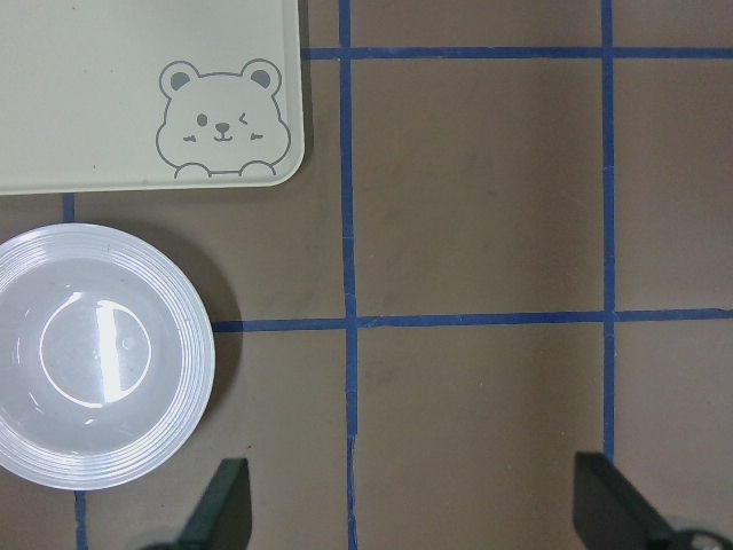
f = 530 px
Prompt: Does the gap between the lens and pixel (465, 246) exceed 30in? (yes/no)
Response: no

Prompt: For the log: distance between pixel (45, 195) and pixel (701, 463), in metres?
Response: 0.646m

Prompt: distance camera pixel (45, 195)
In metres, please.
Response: 0.463m

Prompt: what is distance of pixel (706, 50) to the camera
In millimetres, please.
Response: 480mm

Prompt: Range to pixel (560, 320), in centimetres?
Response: 48.7cm

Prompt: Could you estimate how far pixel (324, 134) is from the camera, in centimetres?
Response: 47.0cm

